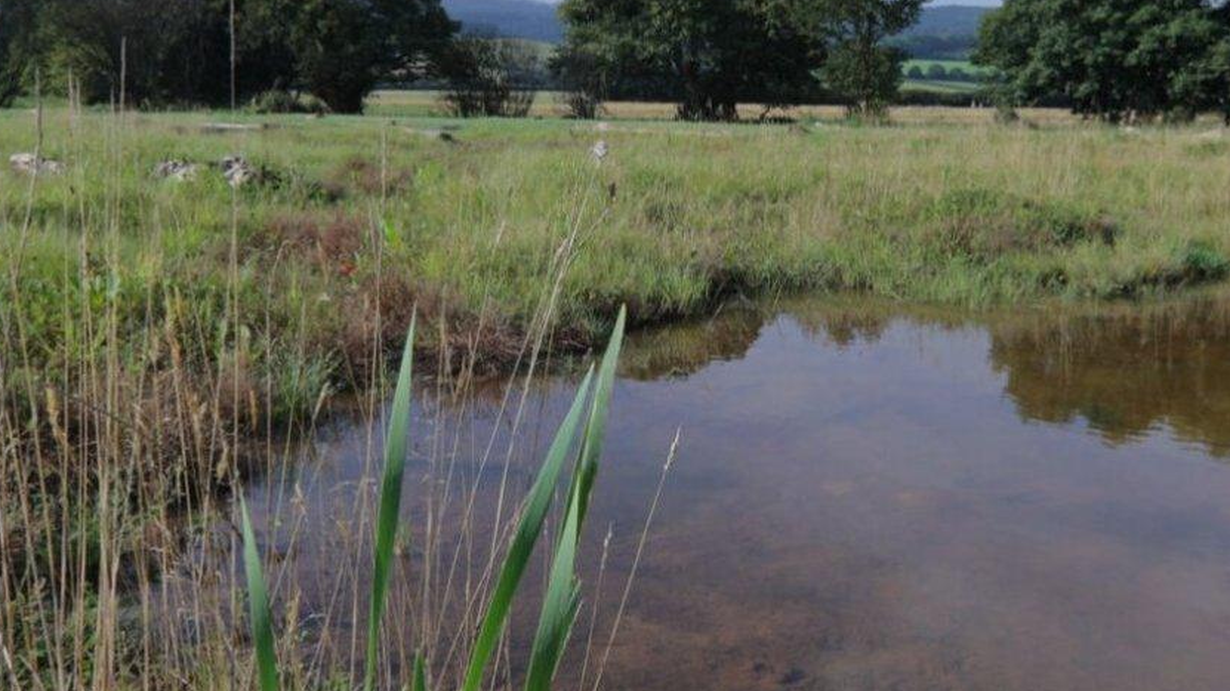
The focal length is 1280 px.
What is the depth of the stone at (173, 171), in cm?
937.5
